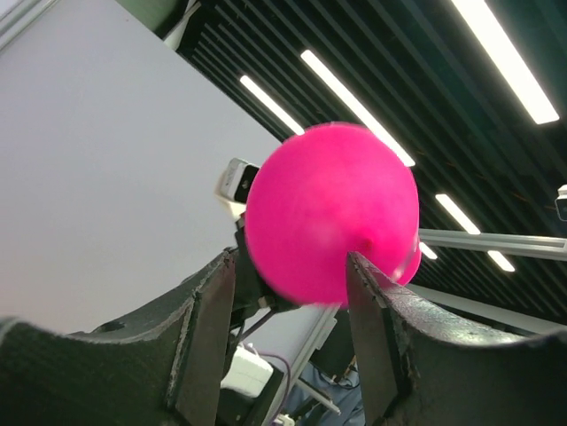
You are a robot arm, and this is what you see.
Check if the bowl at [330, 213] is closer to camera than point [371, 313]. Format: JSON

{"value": false}

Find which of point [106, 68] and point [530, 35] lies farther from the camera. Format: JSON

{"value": "point [530, 35]"}

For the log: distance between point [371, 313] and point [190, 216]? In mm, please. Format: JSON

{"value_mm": 814}

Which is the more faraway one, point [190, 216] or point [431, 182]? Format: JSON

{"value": "point [431, 182]"}

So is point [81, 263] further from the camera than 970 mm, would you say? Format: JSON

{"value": false}

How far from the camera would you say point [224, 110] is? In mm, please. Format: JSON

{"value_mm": 899}

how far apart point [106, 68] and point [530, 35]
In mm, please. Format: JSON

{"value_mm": 1766}

